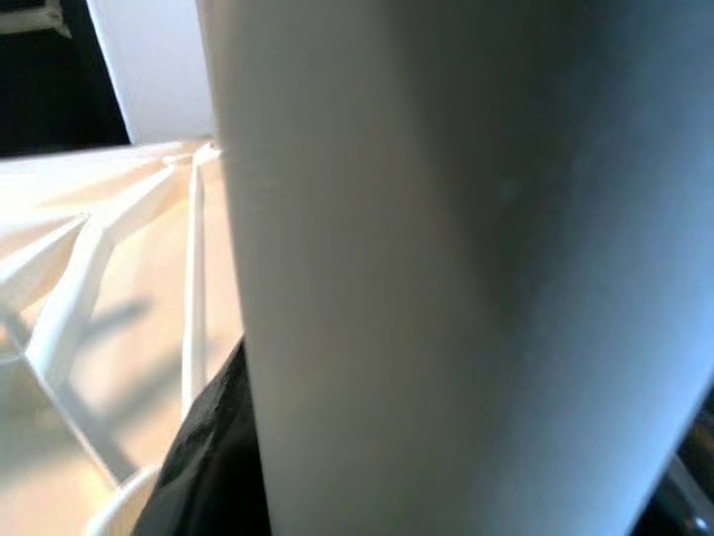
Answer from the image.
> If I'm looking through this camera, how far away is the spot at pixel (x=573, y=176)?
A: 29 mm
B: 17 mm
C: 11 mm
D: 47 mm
D
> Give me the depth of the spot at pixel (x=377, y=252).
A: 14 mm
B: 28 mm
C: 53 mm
C
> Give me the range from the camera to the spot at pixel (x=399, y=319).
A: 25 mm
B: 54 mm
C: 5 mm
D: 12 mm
B
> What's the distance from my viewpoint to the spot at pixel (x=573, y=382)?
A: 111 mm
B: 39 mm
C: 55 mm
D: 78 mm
C
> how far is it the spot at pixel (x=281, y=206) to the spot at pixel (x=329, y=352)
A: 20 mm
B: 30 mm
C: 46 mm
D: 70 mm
A
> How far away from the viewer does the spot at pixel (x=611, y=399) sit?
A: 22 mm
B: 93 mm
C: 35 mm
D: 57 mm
D
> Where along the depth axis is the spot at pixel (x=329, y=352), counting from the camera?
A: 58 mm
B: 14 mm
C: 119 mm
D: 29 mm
A
